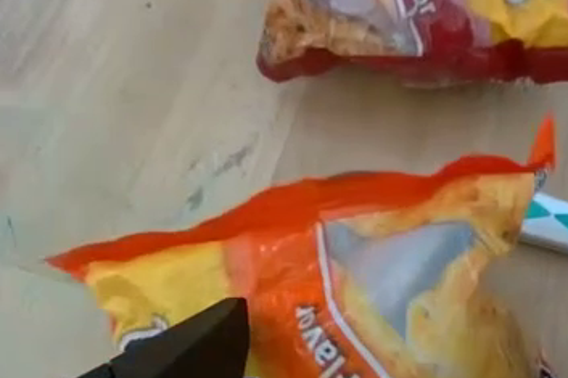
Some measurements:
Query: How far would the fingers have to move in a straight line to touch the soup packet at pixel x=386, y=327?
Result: 1.2 cm.
